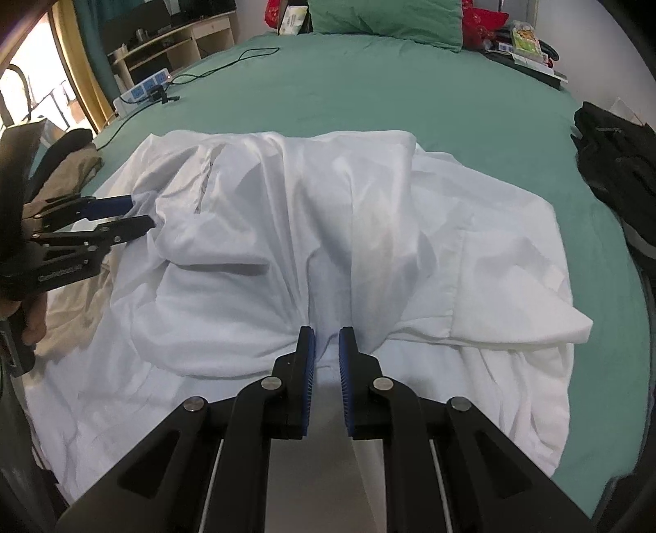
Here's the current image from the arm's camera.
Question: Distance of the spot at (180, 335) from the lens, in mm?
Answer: 119 mm

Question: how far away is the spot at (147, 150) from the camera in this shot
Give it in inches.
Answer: 8 in

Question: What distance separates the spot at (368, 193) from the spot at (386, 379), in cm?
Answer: 10 cm

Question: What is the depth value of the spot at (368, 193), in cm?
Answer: 14 cm

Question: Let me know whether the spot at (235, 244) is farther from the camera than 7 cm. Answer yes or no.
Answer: yes

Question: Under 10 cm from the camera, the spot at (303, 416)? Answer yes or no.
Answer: yes

